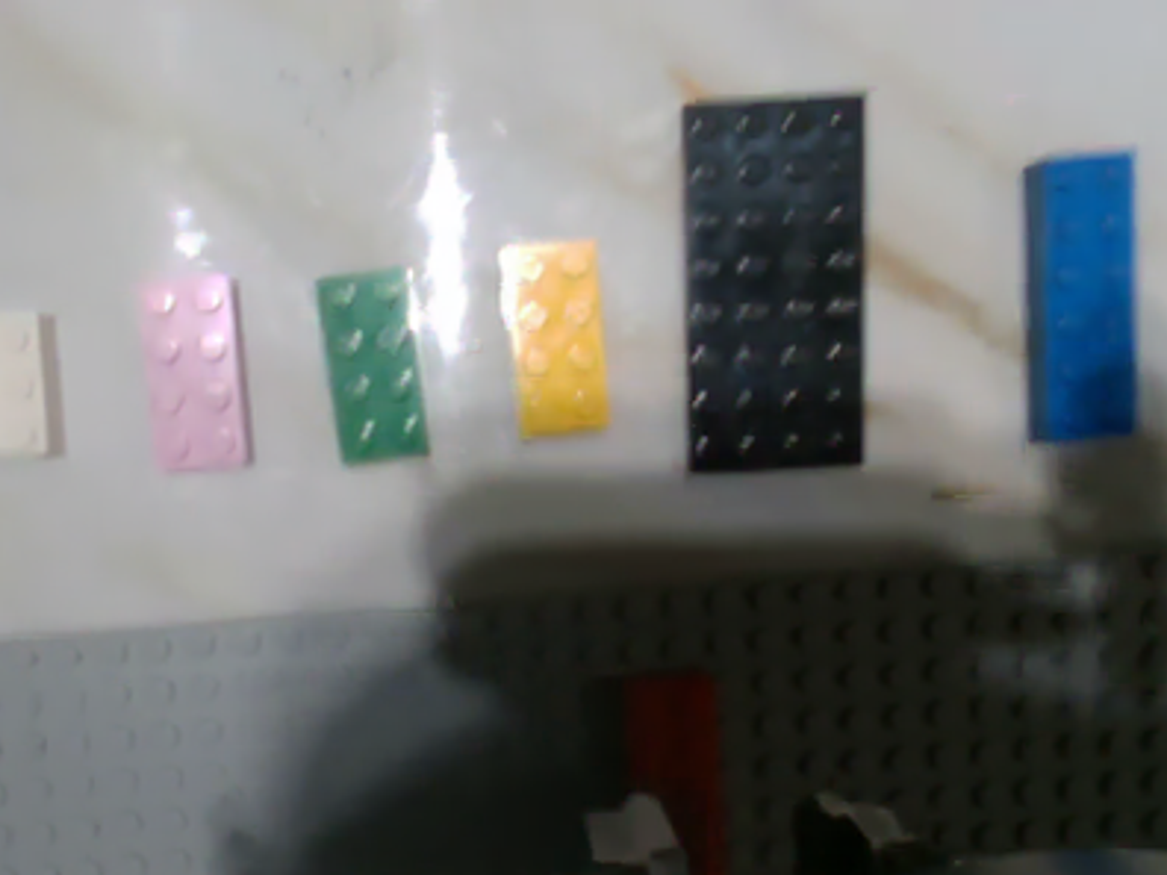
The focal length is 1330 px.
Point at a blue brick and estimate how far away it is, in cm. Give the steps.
Location: (1083, 293)
Edges: (1078, 157), (1083, 437)
Apparent size = sqrt((1083 - 1078)^2 + (437 - 157)^2) = 280 px
True size ≈ 4.8 cm
Distance = focal length * true size / apparent size = 1330 * 4.8 / 280 = 22.8 cm
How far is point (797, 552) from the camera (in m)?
0.246
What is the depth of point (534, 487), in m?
0.243
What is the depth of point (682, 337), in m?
0.241
